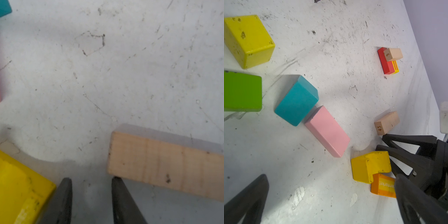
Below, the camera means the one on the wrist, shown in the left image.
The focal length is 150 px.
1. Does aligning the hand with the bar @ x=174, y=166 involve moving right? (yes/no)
yes
